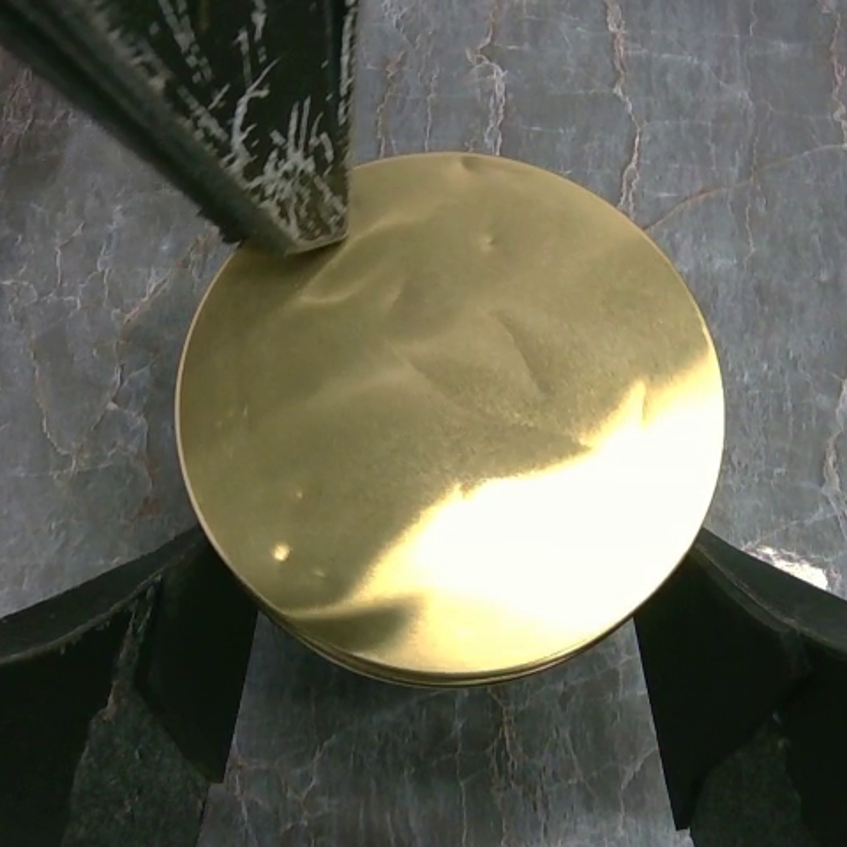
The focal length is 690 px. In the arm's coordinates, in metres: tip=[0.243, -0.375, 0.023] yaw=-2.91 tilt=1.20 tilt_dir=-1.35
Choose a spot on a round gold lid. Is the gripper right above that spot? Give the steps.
Round gold lid: at (450, 415)
Spot straight below the gripper: (447, 512)
Offset right in the image ≈ 0.000 m
Offset up in the image ≈ 0.003 m
Image right, in the arm's axes = (cos(yaw), sin(yaw)) = (cos(-2.91), sin(-2.91)) = (-0.973, -0.230)
Image up, in the arm's axes = (-sin(yaw), cos(yaw)) = (0.230, -0.973)
Move = offset right · image right + offset up · image up = 0.000 · (-0.973, -0.230) + 0.003 · (0.230, -0.973) = (0.001, -0.003) m
New position = tip + move = (0.243, -0.375) + (0.001, -0.003) = (0.244, -0.378) m
Distance to move = √(0.001² + (-0.003)²) = 0.003 m
Lined up (within 0.02 m)? 0.003 < 0.02, so yes
